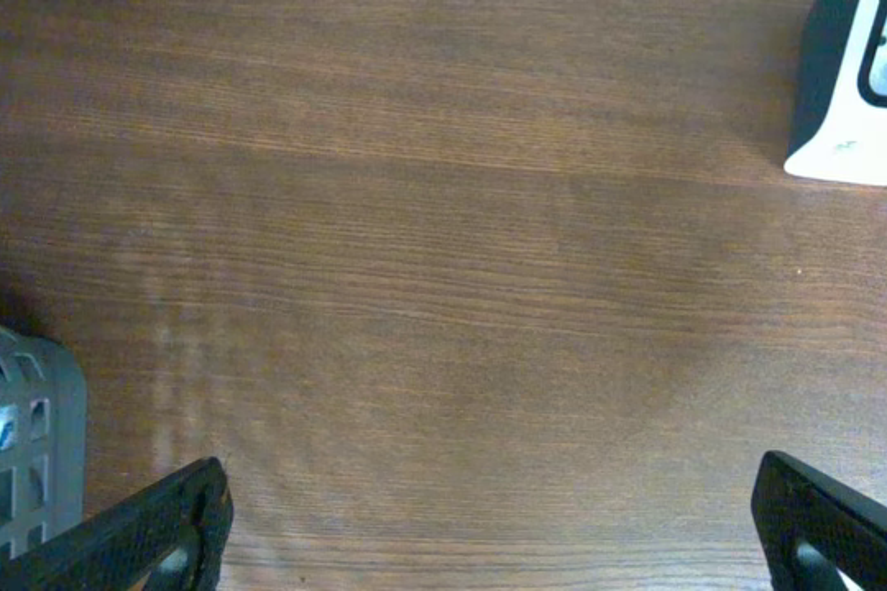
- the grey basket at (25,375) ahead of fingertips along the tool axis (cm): 17.0
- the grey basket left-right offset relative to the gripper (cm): 25.9 left
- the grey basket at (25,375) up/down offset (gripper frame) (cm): 9.4 down
